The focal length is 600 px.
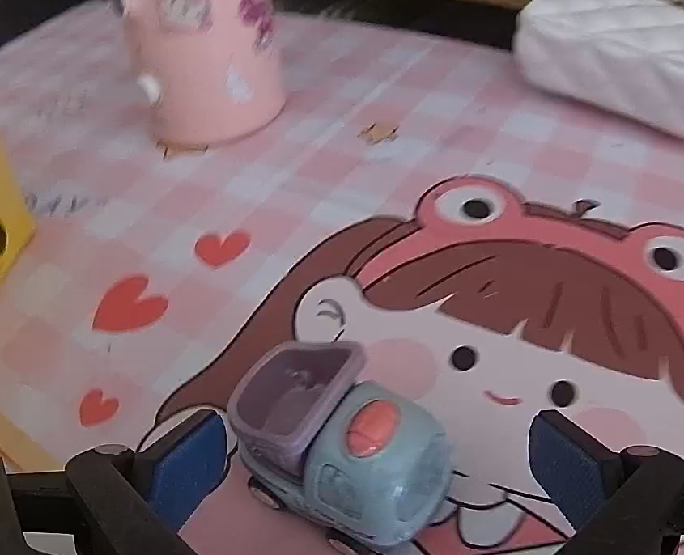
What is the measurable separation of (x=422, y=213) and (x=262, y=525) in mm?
150

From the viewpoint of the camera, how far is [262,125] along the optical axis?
0.327 m

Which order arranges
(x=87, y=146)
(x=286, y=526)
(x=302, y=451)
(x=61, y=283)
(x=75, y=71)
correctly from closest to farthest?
(x=302, y=451) < (x=286, y=526) < (x=61, y=283) < (x=87, y=146) < (x=75, y=71)

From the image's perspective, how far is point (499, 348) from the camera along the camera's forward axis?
0.207m

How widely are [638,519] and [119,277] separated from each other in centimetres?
23.3

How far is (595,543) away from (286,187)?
0.797 ft

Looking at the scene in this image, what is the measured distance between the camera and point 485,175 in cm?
27.8

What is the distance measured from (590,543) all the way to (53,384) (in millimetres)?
208

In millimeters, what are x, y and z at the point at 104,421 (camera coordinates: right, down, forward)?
(-85, 51, 201)

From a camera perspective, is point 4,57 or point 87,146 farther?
point 4,57

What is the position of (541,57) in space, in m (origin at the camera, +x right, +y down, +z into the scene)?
(0.107, -0.119, 0.299)

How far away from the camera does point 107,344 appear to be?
0.227 m

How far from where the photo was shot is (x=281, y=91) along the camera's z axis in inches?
13.05

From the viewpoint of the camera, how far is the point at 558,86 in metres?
0.306

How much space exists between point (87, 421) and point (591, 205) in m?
0.229

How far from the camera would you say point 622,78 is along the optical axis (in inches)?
10.79

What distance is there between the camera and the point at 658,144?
0.932 feet

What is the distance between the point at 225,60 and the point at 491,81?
0.519 feet

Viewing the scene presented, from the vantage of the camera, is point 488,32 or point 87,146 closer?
point 87,146

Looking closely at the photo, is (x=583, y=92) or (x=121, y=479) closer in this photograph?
(x=121, y=479)

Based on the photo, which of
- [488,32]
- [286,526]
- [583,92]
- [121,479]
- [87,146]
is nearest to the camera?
[121,479]

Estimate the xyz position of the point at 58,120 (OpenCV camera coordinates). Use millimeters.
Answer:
(-198, -108, 378)

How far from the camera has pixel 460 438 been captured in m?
0.184
